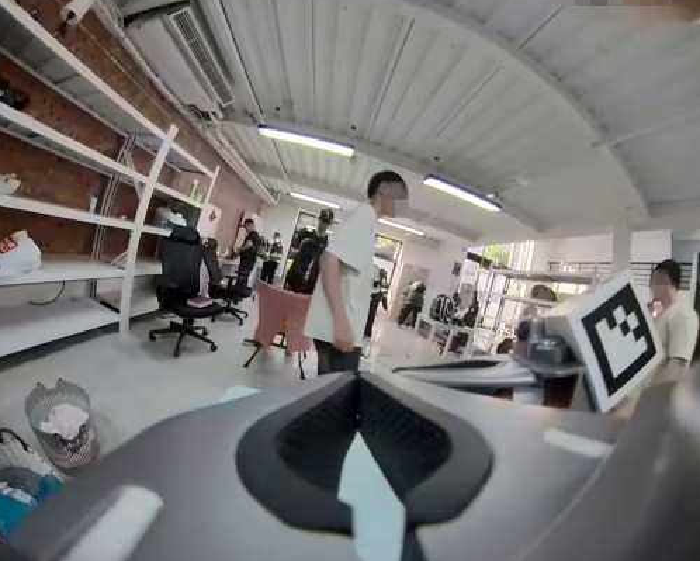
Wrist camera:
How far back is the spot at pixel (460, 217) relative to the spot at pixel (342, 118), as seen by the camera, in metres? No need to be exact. Approximately 1.9 m.
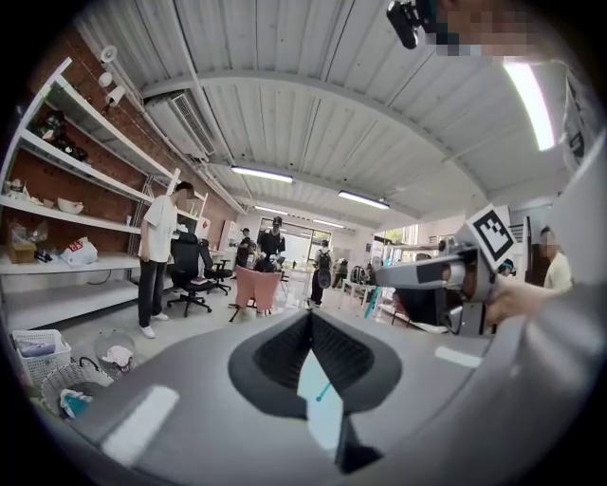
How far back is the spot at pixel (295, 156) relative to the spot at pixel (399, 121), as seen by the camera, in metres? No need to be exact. Approximately 1.3 m.
